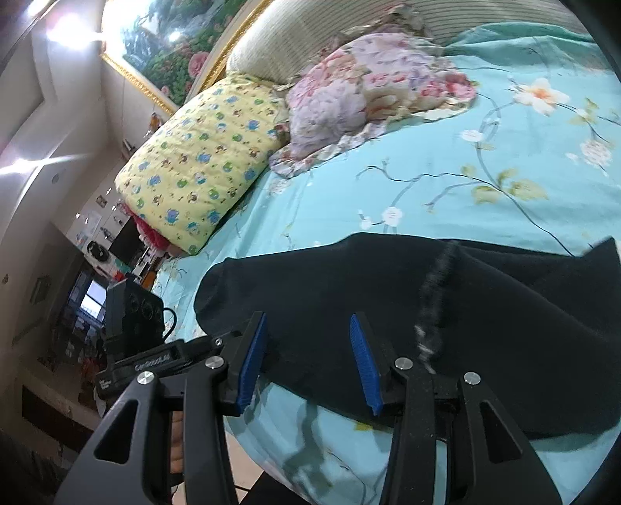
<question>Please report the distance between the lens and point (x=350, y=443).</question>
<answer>14.2 cm</answer>
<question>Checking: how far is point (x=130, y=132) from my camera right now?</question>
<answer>160.2 cm</answer>
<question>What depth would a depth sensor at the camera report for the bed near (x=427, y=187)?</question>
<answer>24.4 cm</answer>
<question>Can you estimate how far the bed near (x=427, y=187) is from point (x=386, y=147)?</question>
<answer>13.6 cm</answer>
